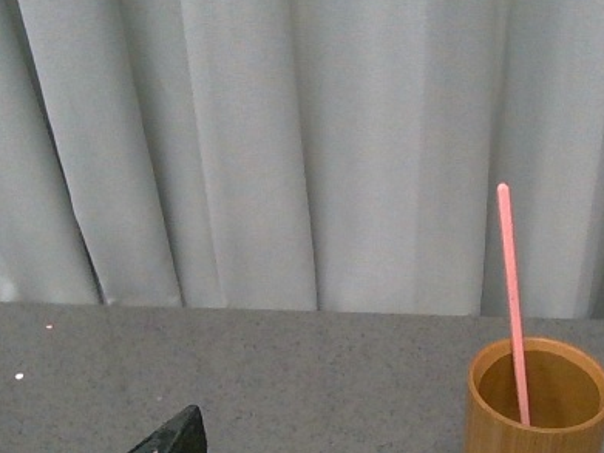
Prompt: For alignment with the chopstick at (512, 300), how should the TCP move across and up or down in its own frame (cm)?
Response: The alignment correction needed for the chopstick at (512, 300) in the gripper frame is 6.2 centimeters right and 12.5 centimeters down.

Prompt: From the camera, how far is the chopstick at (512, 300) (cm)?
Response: The camera is 37.2 centimeters from the chopstick at (512, 300).

